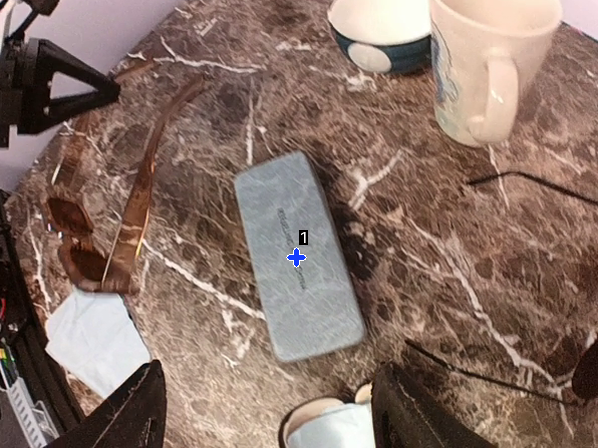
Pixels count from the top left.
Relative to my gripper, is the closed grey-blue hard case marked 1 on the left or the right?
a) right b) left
a
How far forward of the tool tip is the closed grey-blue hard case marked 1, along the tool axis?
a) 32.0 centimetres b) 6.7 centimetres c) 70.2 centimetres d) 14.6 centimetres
d
